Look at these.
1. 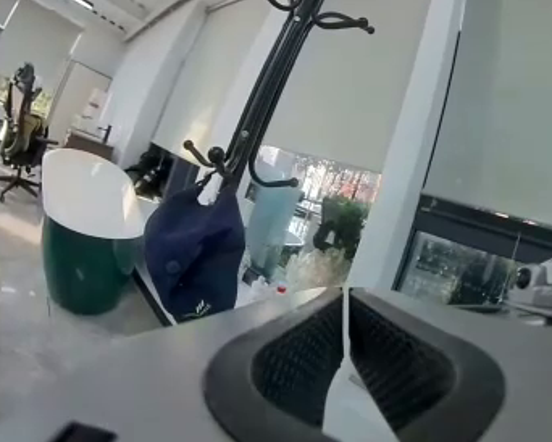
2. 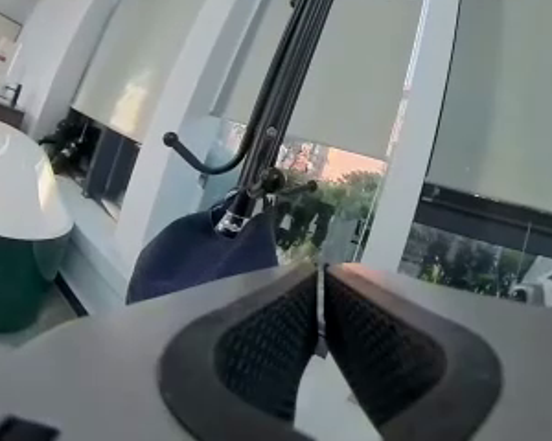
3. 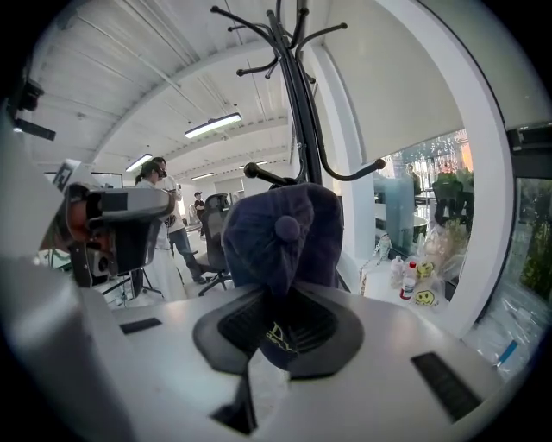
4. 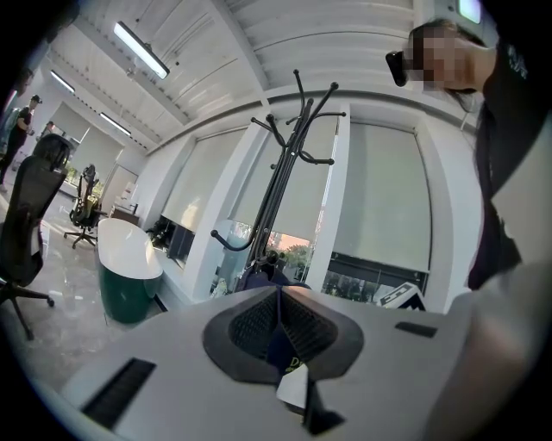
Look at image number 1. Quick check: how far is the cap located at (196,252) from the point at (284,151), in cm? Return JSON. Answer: {"estimate_cm": 96.0}
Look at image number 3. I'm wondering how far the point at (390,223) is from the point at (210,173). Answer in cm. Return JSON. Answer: {"estimate_cm": 437.6}
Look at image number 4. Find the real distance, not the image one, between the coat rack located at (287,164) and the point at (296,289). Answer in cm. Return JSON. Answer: {"estimate_cm": 36.0}
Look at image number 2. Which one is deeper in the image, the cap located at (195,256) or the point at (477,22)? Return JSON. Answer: {"estimate": "point at (477,22)"}
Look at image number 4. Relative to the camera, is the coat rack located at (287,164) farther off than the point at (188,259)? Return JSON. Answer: {"estimate": false}
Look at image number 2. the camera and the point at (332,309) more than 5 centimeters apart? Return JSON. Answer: {"estimate": true}
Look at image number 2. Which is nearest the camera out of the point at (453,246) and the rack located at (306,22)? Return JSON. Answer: {"estimate": "rack located at (306,22)"}
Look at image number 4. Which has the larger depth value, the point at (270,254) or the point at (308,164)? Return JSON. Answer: {"estimate": "point at (308,164)"}
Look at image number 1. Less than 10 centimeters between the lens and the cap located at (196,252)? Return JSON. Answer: {"estimate": false}
